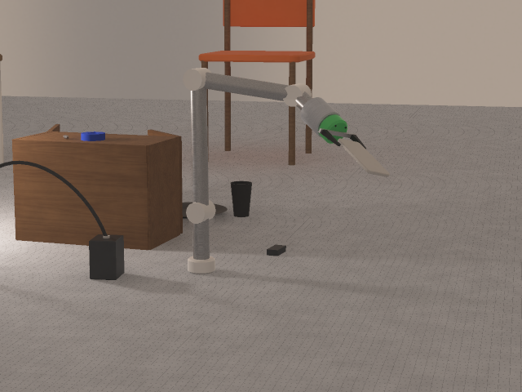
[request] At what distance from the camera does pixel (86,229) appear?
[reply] Roughly 3.12 metres.
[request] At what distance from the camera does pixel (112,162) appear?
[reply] Roughly 3.06 metres.
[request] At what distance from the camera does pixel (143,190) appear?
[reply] Roughly 3.05 metres.
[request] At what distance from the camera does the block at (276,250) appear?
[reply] Roughly 3.00 metres.
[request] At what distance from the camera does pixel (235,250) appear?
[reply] Roughly 3.07 metres.
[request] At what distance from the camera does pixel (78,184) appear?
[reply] Roughly 3.11 metres.
